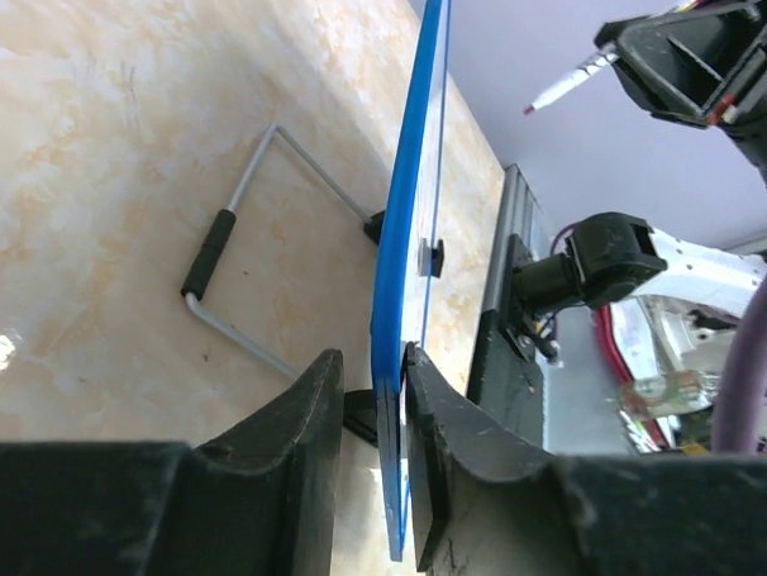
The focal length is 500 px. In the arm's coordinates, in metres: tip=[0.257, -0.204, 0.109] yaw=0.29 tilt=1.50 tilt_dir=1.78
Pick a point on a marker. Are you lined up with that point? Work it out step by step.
Marker: pixel (605, 55)
Where the gripper would land if lowered vertically: (191, 430)
Offset right in the picture ≈ 0.120 m
Offset up in the picture ≈ 0.224 m
Picture right, in the arm's axes = (cos(yaw), sin(yaw)) = (cos(0.29), sin(0.29)) = (0.958, 0.286)
Picture up, in the arm's axes = (-sin(yaw), cos(yaw)) = (-0.286, 0.958)
Move = offset right * picture right + offset up * picture up = 0.120 * (0.958, 0.286) + 0.224 * (-0.286, 0.958) = (0.051, 0.249) m
Target = tip + move = (0.257, -0.204) + (0.051, 0.249) = (0.308, 0.045) m
Distance to move = sqrt(0.051^2 + 0.249^2) = 0.254 m
Lined up (within 0.02 m)? 0.254 >= 0.02, so no
